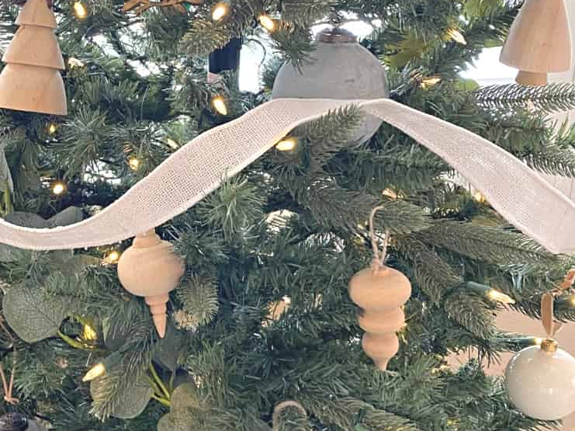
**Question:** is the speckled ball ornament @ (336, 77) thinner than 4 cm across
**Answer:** No

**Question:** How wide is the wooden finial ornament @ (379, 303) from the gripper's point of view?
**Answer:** It's about 4.1 cm across.

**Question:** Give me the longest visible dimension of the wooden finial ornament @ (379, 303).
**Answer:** 12.7 cm end to end.

